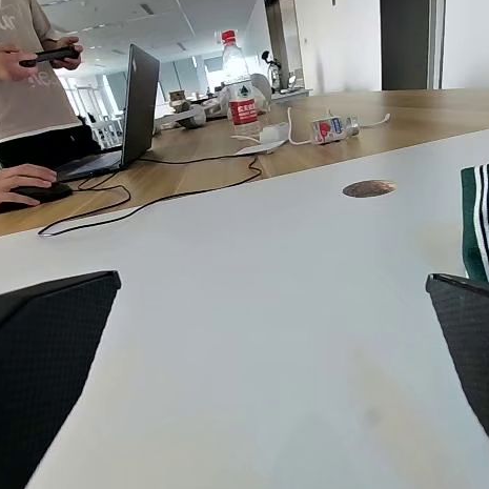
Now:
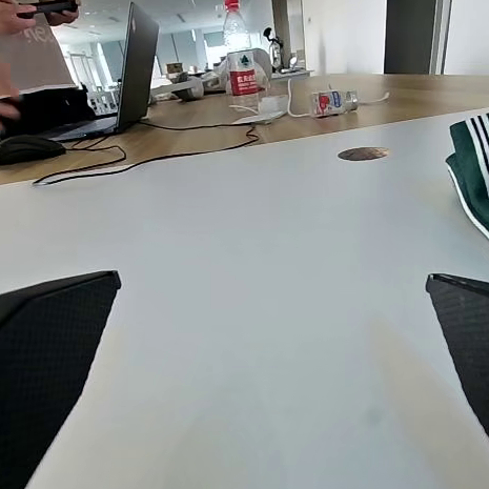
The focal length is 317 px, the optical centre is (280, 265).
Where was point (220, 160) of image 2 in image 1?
[223, 199]
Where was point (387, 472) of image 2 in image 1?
out of view
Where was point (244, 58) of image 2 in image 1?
[243, 88]
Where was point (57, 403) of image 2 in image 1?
on the gripper
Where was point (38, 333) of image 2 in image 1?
on the gripper
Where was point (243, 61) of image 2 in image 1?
[242, 92]
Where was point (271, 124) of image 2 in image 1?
[273, 154]
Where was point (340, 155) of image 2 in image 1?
[344, 190]
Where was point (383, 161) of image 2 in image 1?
[389, 196]
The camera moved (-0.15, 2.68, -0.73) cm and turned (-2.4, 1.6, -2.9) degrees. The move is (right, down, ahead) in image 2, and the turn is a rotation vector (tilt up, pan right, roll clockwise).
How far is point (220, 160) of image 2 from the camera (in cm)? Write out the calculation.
Match in image 1: (223, 199)
Lens distortion: small
Without the rotation = (223, 199) rotated by (2.4, -1.6, 2.9) degrees = (217, 182)
Disparity in y = 182 − 160 = 22 px
Pixels from centre = 182 − 265 = -83 px
Depth = (focal length × move down − pixels from centre × move ahead) / disparity = (317 × 2.68 − (-83) × (-0.73)) / 22 = (849.56 − 60.59) / 22 = 788.97 / 22 = 35.9 cm
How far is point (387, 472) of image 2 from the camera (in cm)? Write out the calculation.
Match in image 1: out of view, so can't triangulate
Depth ≈ 8.3 cm
